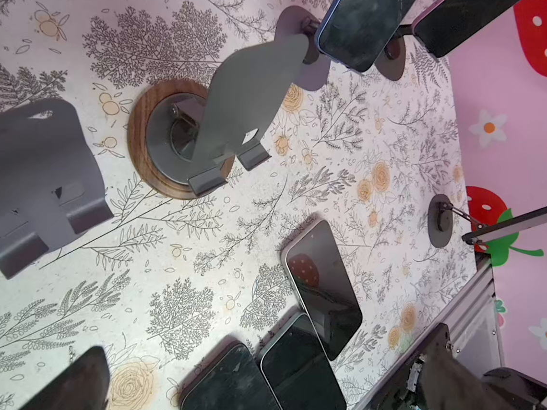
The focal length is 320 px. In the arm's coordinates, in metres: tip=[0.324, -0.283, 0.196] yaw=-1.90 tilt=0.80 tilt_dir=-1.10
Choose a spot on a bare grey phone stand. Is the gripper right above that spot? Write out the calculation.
Bare grey phone stand: at (7, 174)
Where the gripper would land: (121, 268)
Error right in the image: about -0.066 m
Error up in the image: about 0.056 m
Image right, in the arm's axes = (cos(yaw), sin(yaw)) = (cos(-1.90), sin(-1.90)) = (-0.323, -0.946)
Image up, in the arm's axes = (-sin(yaw), cos(yaw)) = (0.946, -0.323)
Move = error right * image right + error up * image up = -0.066 * (-0.323, -0.946) + 0.056 * (0.946, -0.323) = (0.074, 0.044) m
Target = tip + move = (0.324, -0.283) + (0.074, 0.044) = (0.398, -0.239) m
Length of the move = sqrt(0.074^2 + 0.044^2) = 0.086 m
Lined up (within 0.02 m)? 0.086 >= 0.02, so no
